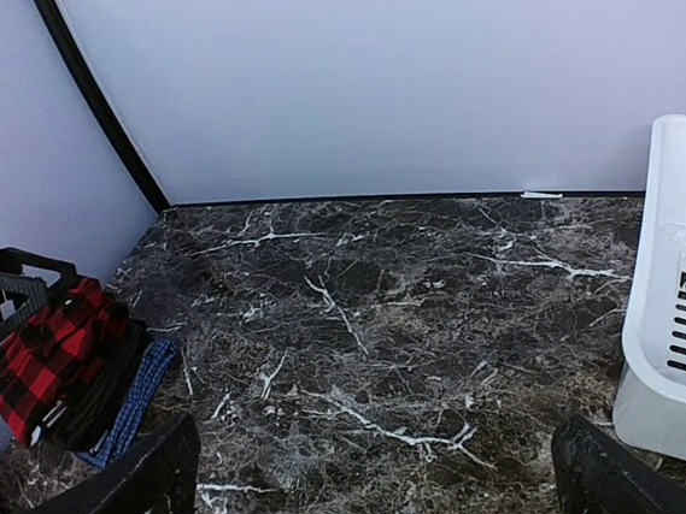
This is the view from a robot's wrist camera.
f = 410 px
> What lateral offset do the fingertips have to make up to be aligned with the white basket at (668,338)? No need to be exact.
12 inches right.
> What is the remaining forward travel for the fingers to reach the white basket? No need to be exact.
Around 8 inches.
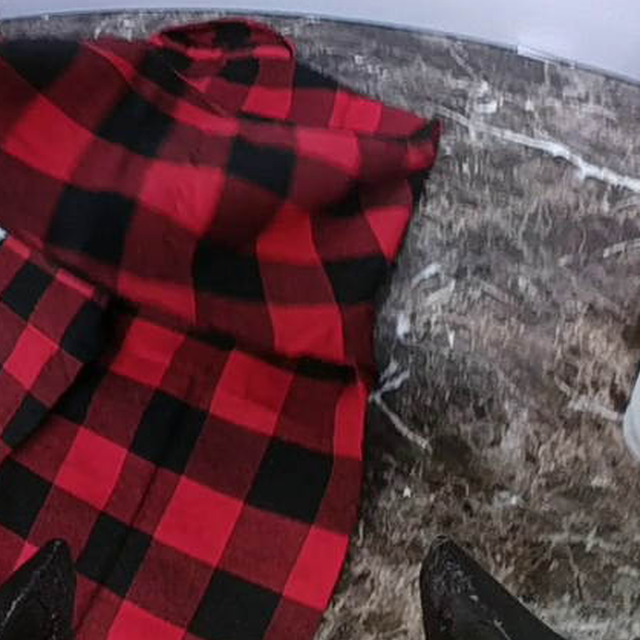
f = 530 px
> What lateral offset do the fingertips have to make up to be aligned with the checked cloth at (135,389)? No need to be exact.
3 inches left.
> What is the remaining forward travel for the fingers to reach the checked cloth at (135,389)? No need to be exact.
Around 8 inches.
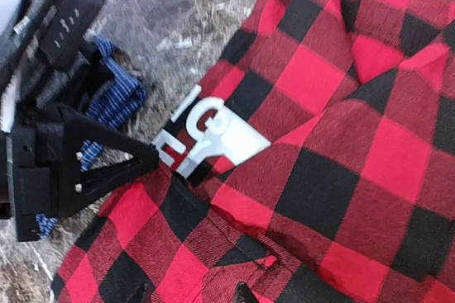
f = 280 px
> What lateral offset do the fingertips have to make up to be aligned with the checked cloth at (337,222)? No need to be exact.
3 inches right.
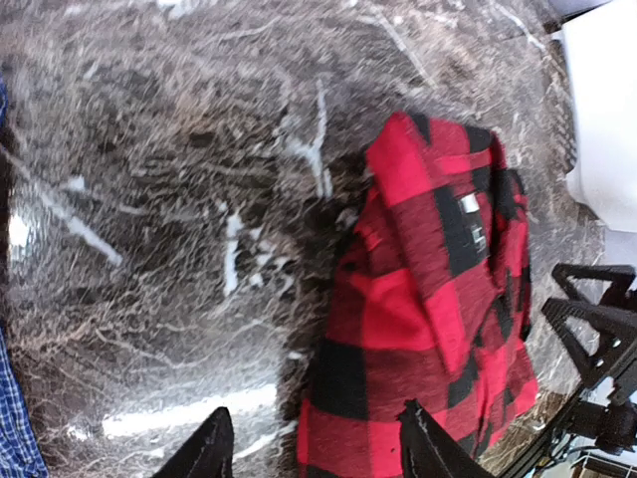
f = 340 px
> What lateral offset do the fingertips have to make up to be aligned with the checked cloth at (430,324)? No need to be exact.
2 inches right.
